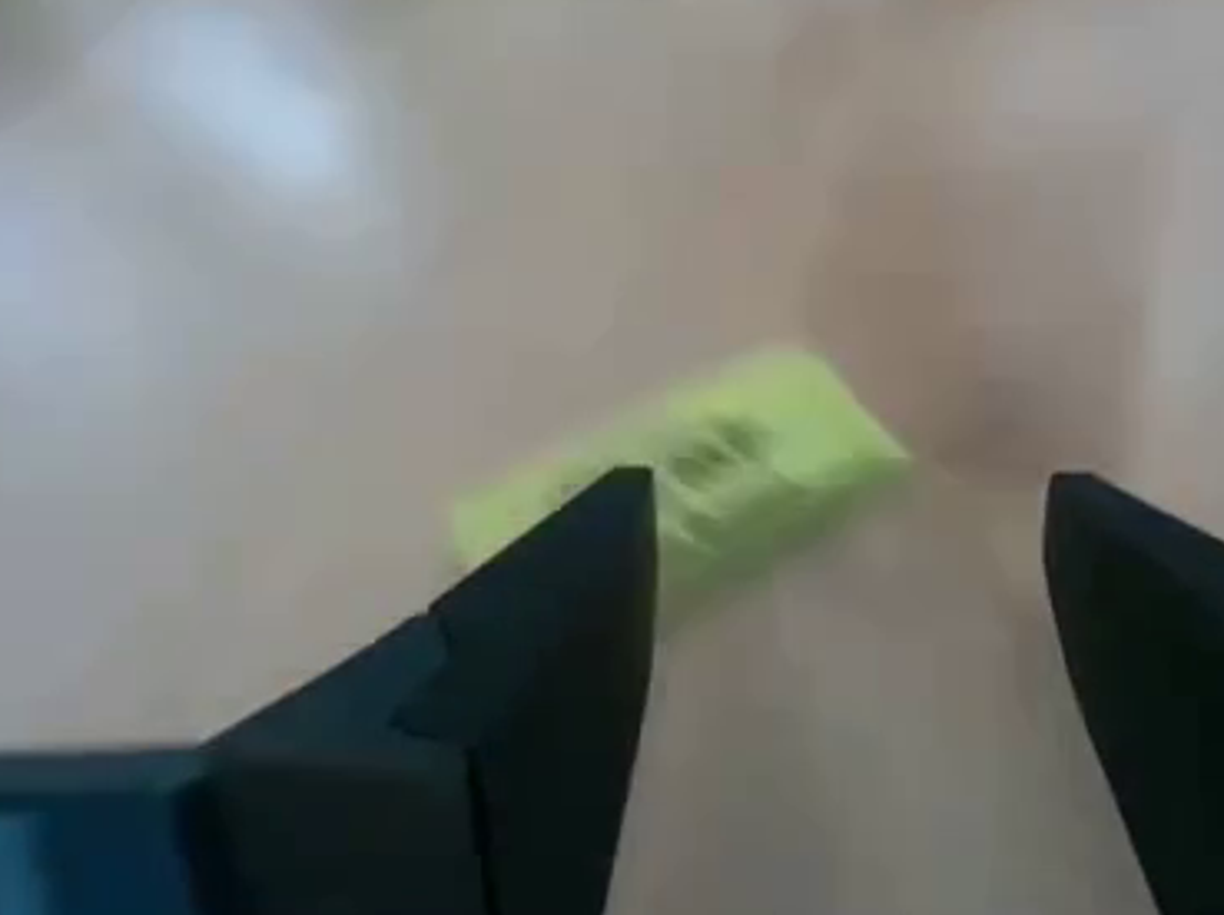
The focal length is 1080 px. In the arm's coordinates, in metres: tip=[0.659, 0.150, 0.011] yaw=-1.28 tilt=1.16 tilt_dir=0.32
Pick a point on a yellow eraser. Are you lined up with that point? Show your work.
Yellow eraser: at (684, 472)
Going straight down, the gripper lands at: (872, 553)
Gap right in the image ~ -0.020 m
Gap up in the image ~ 0.008 m
Image right, in the arm's axes = (cos(yaw), sin(yaw)) = (cos(-1.28), sin(-1.28)) = (0.287, -0.958)
Image up, in the arm's axes = (-sin(yaw), cos(yaw)) = (0.958, 0.287)
Move = gap right * image right + gap up * image up = -0.020 * (0.287, -0.958) + 0.008 * (0.958, 0.287) = (0.002, 0.021) m
Target = tip + move = (0.659, 0.150) + (0.002, 0.021) = (0.661, 0.171) m
Distance to move = sqrt(0.002**2 + 0.021**2) = 0.021 m
Lined up (within 0.02 m)? 0.021 >= 0.02, so no
